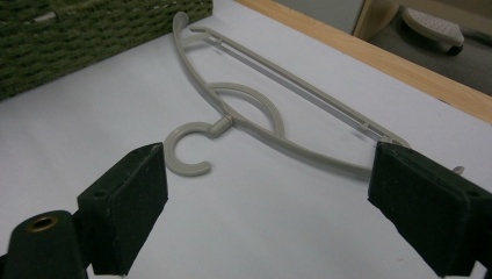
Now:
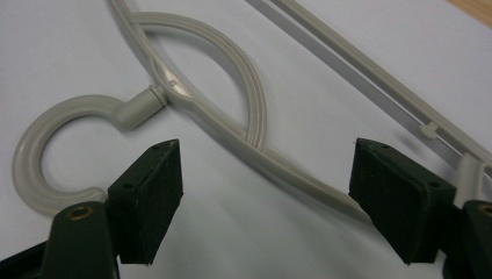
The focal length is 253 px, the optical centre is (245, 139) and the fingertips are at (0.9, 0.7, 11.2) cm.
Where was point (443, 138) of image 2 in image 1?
[372, 130]
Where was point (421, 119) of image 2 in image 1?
[360, 122]
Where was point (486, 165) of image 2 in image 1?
[392, 139]
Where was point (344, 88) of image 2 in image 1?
[321, 113]
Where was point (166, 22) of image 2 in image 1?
[225, 87]
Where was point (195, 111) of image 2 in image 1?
[248, 126]
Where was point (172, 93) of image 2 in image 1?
[236, 118]
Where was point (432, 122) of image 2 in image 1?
[365, 123]
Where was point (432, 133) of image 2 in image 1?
[366, 127]
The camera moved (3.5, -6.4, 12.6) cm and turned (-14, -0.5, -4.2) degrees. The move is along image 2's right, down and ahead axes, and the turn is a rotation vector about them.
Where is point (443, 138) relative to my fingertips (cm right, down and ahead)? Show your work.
Same point in image 1: (372, 130)
Lens distortion: small
Corrected for the turn = (372, 130) rotated by (14, 0.5, 4.2) degrees = (382, 76)
Parallax in y = 76 - 138 = -62 px
Pixels from centre = 76 - 139 = -63 px
Depth = (focal length * move down - pixels from centre * move ahead) / parallax = (253 * (-6.4) - (-63) * 12.6) / (-62) = (-1619.2 - (-793.8)) / (-62) = -825.4 / (-62) = 13.3 cm
Right of the camera = (x - centre x) * depth / focal length = (443 - 245) * 13.3 / 253 = 10.4 cm
Down from the camera = (y - centre y) * depth / focal length = (138 - 139) * 13.3 / 253 = -0.1 cm
Offset = (right, down, depth) - fingertips = (10.4, -0.1, 13.3) - (0.9, 0.7, 11.2) = (9.5, -0.8, 2.1) cm
Between the fingers? no
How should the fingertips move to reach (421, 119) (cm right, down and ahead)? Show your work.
Same point in image 1: (360, 122)
Lens distortion: small
Corrected for the turn = (360, 122) rotated by (14, 0.5, 4.2) degrees = (371, 67)
Parallax in y = 67 - 119 = -52 px
Pixels from centre = 67 - 139 = -72 px
Depth = (focal length * move down - pixels from centre * move ahead) / parallax = (253 * (-6.4) - (-72) * 12.6) / (-52) = (-1619.2 - (-907.2)) / (-52) = -712 / (-52) = 13.7 cm
Right of the camera = (x - centre x) * depth / focal length = (421 - 245) * 13.7 / 253 = 9.5 cm
Down from the camera = (y - centre y) * depth / focal length = (119 - 139) * 13.7 / 253 = -1.1 cm
Offset = (right, down, depth) - fingertips = (9.5, -1.1, 13.7) - (0.9, 0.7, 11.2) = (8.6, -1.8, 2.5) cm
Between the fingers? no
